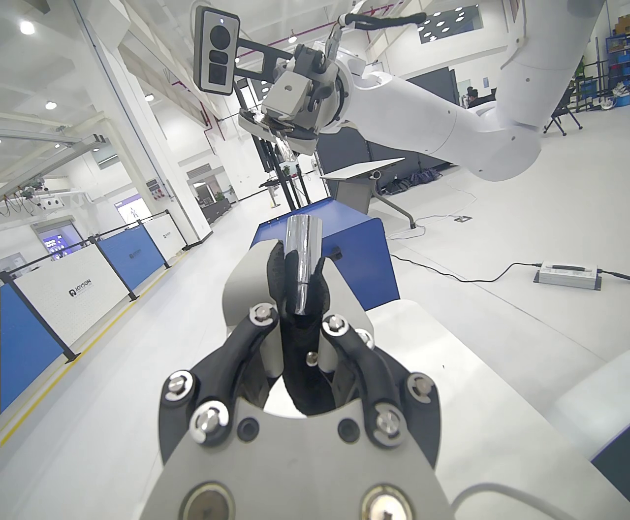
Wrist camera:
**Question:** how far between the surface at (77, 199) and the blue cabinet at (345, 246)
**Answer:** About 7.11 m apart.

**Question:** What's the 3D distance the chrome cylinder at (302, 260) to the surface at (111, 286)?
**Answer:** Roughly 4.47 m in a straight line.

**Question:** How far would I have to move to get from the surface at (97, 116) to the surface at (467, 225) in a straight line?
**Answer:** Around 6.27 m.

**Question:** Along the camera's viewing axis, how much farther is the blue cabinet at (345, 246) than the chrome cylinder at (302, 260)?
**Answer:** 0.52 m more distance.

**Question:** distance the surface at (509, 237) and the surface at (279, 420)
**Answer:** About 2.35 m.

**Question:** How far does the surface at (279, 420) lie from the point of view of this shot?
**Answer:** 0.06 m from the camera.

